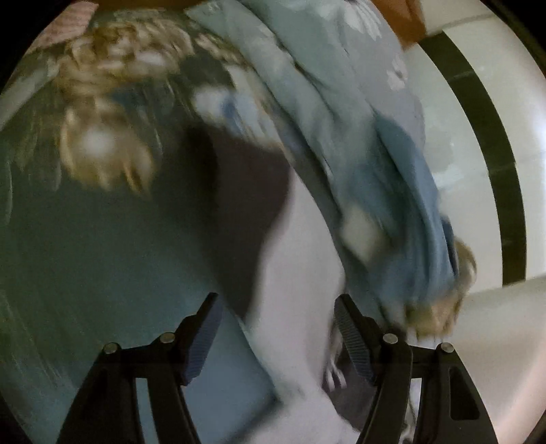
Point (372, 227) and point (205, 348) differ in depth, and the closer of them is point (205, 348).
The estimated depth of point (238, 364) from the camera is 17.0 centimetres.
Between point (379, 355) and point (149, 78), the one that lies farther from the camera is point (149, 78).
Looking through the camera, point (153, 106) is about 16.4 centimetres away.
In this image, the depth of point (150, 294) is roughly 13.9 centimetres.
